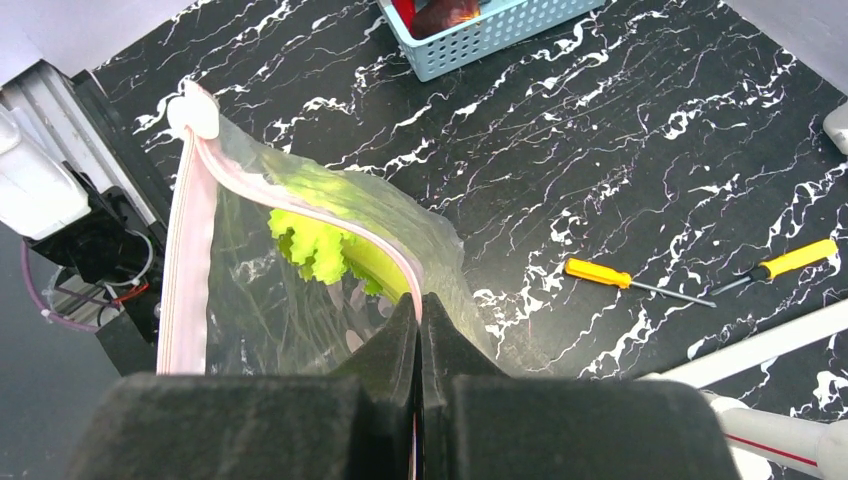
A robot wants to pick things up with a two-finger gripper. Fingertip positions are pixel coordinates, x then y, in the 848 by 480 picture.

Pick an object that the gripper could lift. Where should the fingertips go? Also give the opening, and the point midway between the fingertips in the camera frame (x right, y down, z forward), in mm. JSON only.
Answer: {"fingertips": [[596, 292], [602, 256]], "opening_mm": 41, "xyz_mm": [191, 33, 473]}

